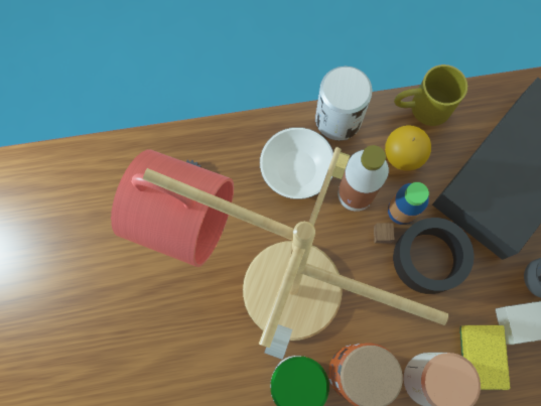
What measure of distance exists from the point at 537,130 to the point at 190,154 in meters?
0.528

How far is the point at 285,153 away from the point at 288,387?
0.362 metres

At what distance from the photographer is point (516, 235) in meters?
0.781

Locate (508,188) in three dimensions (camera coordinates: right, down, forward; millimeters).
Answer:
(344, -20, 799)

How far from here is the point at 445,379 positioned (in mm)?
684

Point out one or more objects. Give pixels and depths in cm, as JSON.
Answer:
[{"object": "bowl", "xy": [295, 162], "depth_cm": 87.3}, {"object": "jar", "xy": [366, 376], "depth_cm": 65.1}, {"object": "can", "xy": [299, 386], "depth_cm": 68.4}]

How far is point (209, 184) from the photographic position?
19.69 inches

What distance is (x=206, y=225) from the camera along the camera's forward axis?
57.3 cm

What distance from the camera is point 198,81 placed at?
1.752 m

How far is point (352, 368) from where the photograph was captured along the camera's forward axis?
2.143 ft

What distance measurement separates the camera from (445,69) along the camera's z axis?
840 millimetres

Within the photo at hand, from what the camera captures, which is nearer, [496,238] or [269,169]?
[496,238]

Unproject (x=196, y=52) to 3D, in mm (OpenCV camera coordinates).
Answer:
(-234, -476, 1778)

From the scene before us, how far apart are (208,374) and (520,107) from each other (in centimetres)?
60.8

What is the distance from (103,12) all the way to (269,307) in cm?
138.4

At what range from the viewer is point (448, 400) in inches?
26.65
